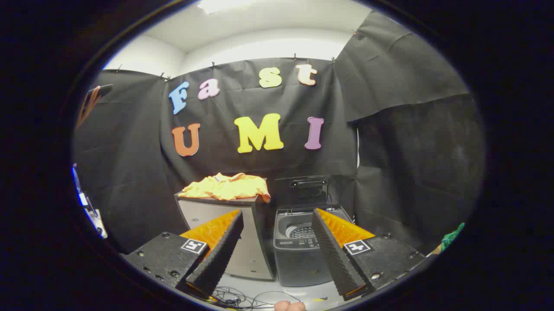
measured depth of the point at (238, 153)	42.4 in
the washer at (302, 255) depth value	17.9 in
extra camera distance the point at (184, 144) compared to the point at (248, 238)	21.8 in
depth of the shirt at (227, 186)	22.3 in
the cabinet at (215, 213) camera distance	18.6 in
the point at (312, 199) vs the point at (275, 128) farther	the point at (275, 128)
